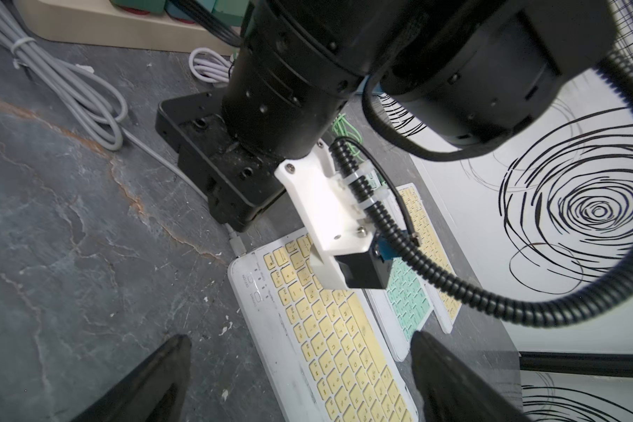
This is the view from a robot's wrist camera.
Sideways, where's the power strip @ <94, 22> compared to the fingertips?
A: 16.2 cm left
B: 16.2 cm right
A
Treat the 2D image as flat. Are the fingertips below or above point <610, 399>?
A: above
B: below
A
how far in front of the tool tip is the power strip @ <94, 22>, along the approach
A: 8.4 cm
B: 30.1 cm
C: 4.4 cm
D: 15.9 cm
D
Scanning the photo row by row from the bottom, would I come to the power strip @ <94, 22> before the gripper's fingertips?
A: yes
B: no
B
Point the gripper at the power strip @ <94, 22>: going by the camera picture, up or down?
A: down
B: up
B
